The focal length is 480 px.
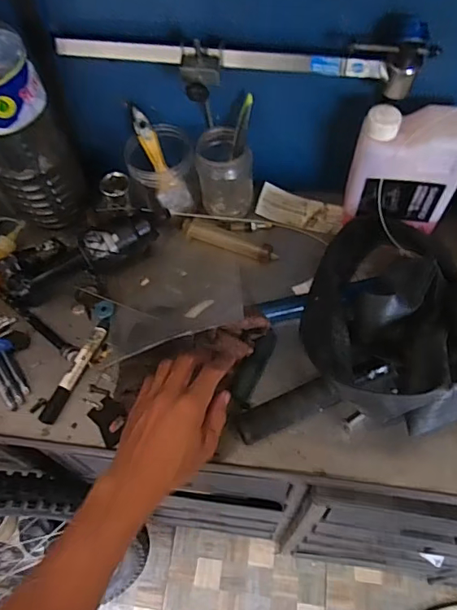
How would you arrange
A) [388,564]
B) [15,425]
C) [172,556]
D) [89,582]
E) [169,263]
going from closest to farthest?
[89,582], [15,425], [169,263], [388,564], [172,556]

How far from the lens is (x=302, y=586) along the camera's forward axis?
3.876 feet

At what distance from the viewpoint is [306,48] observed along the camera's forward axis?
0.53 metres

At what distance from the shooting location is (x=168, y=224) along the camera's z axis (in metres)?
0.66

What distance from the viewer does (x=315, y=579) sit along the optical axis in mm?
1185

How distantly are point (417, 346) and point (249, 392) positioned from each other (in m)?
0.19

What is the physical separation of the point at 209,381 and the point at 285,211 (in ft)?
1.07

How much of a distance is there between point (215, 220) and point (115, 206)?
0.14 metres

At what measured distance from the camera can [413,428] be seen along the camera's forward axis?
0.48 metres

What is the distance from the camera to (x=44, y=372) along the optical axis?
1.968 ft

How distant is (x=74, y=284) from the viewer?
0.66 meters

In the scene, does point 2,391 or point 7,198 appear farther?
point 7,198

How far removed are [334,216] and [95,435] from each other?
1.433 ft

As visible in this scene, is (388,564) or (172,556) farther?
(172,556)

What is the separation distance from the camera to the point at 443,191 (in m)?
0.59

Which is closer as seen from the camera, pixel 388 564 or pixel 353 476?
pixel 353 476

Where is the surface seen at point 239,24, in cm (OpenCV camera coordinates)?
(1.2, -30.5, 52.7)

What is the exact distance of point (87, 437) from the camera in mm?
553

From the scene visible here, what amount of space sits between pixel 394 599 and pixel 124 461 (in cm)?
104.9

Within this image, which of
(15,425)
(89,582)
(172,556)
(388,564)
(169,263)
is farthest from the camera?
(172,556)

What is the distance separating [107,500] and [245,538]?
0.96 m

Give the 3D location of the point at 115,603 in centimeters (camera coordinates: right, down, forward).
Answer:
(-27.5, 72.8, 118.1)

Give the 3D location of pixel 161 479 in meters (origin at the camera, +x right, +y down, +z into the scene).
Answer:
(-0.058, 0.151, 0.419)
